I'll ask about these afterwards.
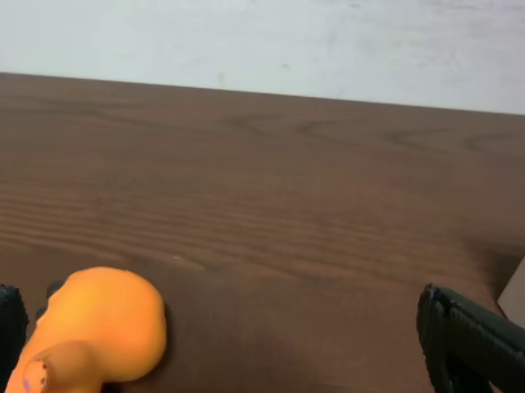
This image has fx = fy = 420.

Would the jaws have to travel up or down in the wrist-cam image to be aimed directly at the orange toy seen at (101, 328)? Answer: down
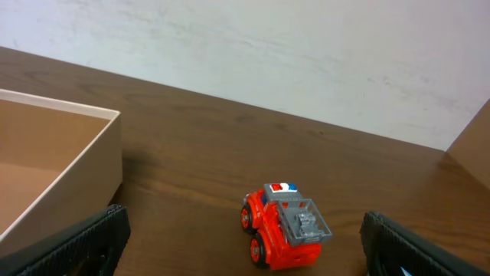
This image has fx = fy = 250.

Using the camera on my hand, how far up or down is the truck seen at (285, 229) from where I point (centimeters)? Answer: 10.2 cm down
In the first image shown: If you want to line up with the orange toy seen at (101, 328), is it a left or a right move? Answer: left
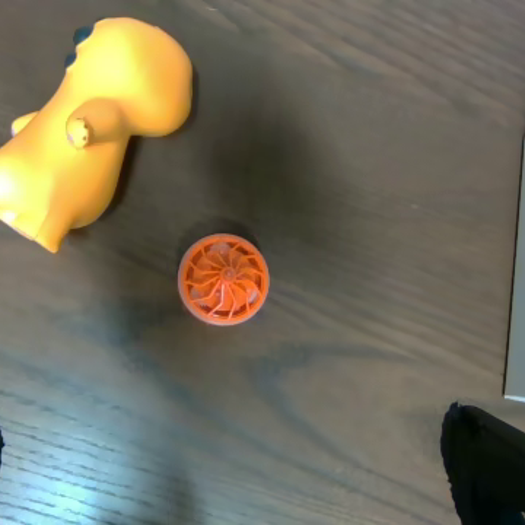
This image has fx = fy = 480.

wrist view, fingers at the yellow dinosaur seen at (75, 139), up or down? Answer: up
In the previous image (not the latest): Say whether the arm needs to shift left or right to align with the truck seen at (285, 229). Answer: right
